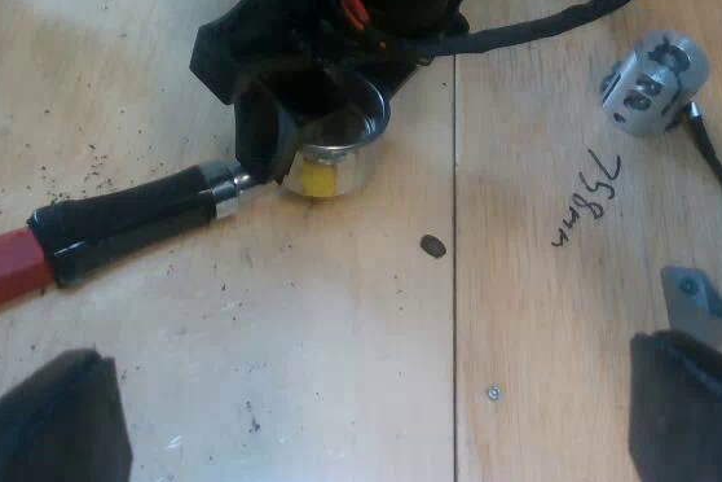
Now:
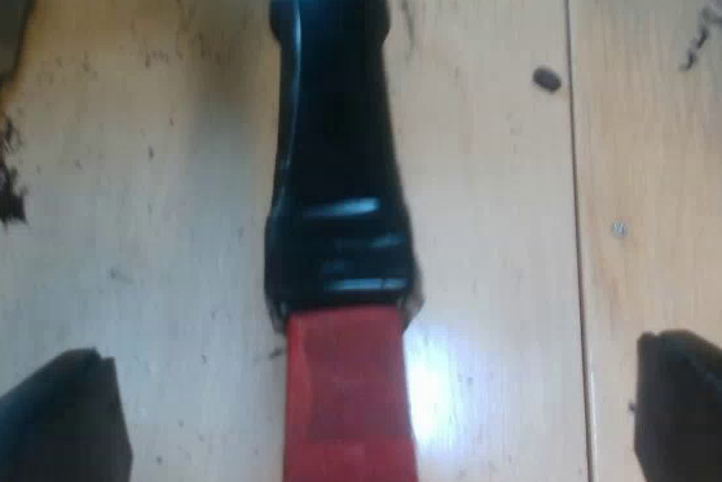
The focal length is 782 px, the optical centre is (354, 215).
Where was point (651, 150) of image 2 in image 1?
[525, 318]
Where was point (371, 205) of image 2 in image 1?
moved
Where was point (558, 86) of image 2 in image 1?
[442, 253]
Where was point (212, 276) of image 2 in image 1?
hidden
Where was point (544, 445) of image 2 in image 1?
out of view
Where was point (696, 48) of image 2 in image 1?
[567, 227]
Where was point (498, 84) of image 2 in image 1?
[389, 247]
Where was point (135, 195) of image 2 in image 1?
[21, 331]
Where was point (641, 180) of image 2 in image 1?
[515, 346]
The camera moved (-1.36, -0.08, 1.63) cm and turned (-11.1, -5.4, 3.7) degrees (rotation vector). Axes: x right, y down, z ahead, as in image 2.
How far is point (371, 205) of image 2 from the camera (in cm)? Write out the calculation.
In image 1: it moved, so can't triangulate
Estimated depth ~ 13.5 cm
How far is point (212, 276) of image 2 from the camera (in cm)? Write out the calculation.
In image 1: hidden, so can't triangulate
Estimated depth ~ 30.8 cm
